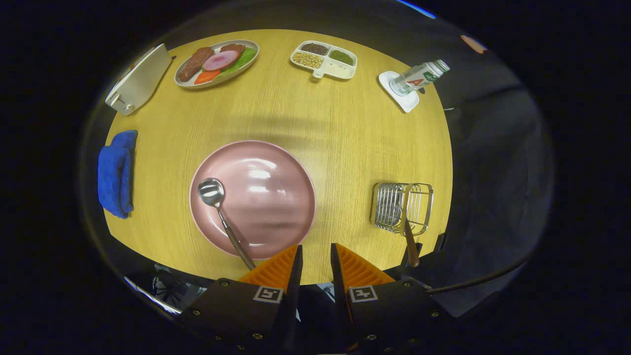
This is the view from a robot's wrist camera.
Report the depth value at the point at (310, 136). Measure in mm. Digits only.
282
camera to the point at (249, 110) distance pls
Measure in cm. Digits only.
24.6
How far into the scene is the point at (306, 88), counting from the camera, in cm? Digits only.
27.9
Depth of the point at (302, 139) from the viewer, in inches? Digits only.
10.9
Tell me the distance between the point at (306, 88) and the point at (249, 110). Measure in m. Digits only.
0.130
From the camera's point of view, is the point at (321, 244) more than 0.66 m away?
no
